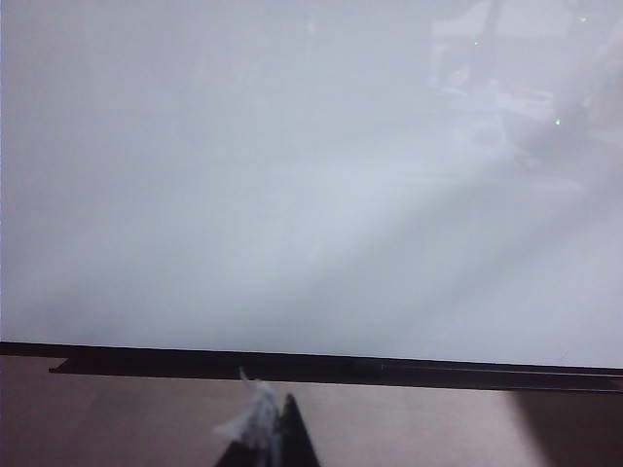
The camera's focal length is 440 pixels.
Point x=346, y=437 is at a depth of 38.7 centimeters.
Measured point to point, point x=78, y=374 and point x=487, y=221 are 41.8 centimeters apart.
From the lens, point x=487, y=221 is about 41.7 centimeters away.
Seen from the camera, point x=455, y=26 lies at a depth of 34.0 centimeters.
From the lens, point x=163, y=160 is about 38.1 centimeters away.
